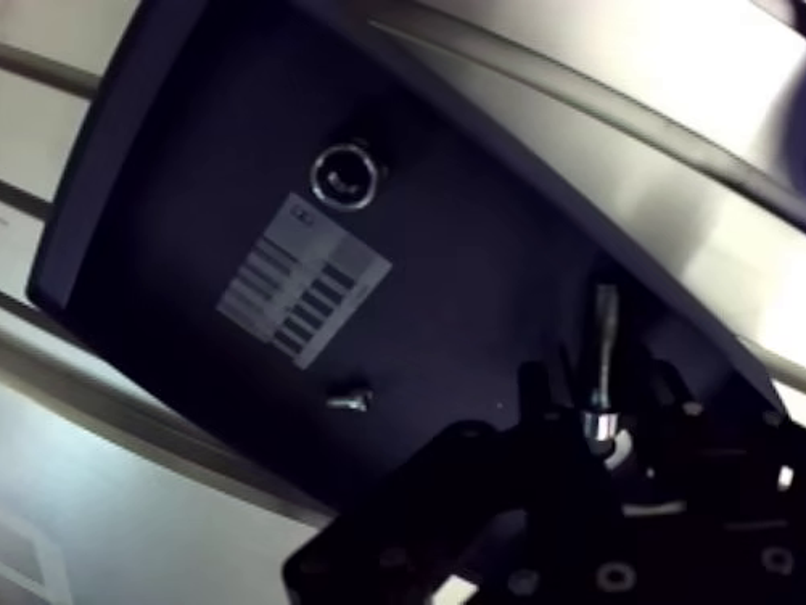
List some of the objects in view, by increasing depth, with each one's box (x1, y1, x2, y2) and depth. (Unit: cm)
silver metal bolt: [309, 140, 384, 212]; 15.6 cm
small metal screw: [325, 389, 373, 412]; 19.2 cm

